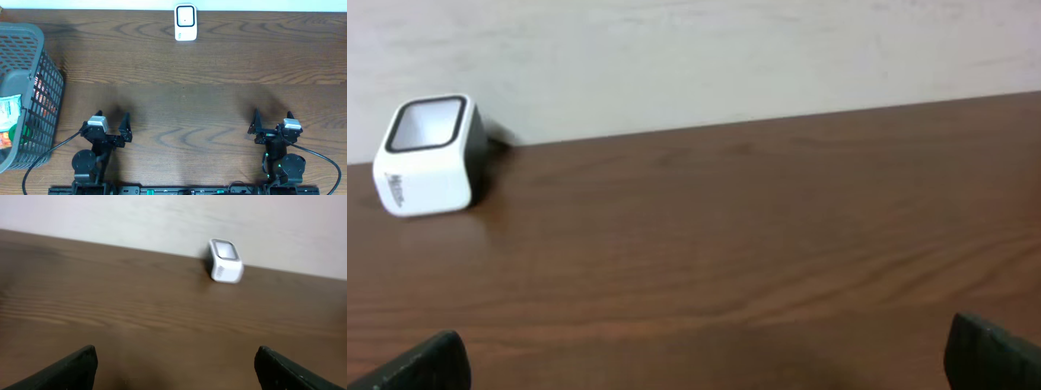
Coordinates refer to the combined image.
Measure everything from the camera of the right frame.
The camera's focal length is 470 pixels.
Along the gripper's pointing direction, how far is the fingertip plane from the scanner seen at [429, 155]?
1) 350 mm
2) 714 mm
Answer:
1) 350 mm
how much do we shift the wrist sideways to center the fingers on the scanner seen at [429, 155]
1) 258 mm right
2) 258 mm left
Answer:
2) 258 mm left
